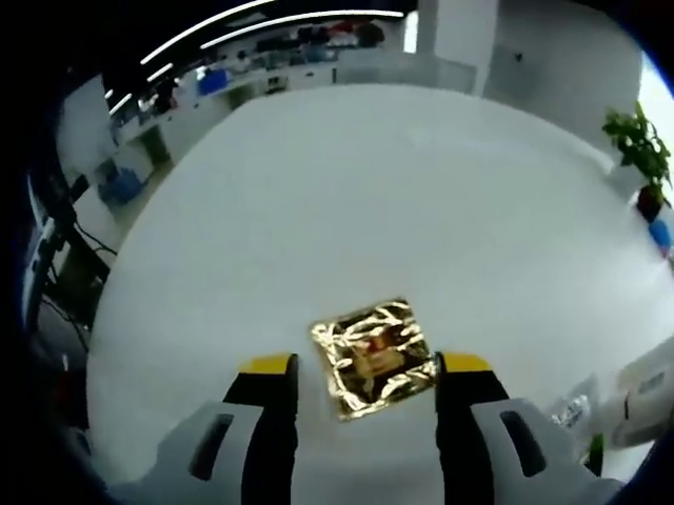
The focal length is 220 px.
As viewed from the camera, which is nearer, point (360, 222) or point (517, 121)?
point (360, 222)

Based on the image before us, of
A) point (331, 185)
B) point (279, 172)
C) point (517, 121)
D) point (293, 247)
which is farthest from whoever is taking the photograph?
point (517, 121)

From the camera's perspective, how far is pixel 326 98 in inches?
18.80

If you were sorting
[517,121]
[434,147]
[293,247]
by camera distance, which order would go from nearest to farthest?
[293,247] < [434,147] < [517,121]

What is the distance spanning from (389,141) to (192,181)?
31.0 cm

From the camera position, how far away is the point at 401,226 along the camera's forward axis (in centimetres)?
18.7

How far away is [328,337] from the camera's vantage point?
0.436ft

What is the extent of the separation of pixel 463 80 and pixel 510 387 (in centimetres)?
184.4

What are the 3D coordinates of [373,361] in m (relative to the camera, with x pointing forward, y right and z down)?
(0.123, 0.009, 0.061)

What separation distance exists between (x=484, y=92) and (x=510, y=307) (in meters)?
3.164

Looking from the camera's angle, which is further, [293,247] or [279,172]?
[279,172]

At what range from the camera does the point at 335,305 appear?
146mm

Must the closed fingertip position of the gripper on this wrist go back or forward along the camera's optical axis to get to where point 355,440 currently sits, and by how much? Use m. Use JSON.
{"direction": "back", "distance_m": 0.030}

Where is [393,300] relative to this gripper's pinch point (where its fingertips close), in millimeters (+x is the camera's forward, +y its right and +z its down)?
(23, 26, -23)

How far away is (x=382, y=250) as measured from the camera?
0.564 feet

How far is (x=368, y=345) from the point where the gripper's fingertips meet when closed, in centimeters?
1.0

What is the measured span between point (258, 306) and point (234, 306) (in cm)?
2.1

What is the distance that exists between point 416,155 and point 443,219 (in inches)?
4.86

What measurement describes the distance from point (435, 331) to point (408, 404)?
0.050 m

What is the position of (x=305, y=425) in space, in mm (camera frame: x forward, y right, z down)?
(100, -30, 96)

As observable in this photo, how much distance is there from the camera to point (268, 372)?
0.276 ft

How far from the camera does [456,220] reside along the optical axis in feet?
0.629

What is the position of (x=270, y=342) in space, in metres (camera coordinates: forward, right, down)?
(0.130, -0.057, 0.054)

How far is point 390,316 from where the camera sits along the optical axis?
141 millimetres

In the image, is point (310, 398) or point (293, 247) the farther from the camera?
point (293, 247)

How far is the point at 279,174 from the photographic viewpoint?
24.4 centimetres

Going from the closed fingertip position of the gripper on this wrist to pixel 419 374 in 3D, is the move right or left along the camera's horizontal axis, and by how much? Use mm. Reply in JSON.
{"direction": "right", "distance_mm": 39}
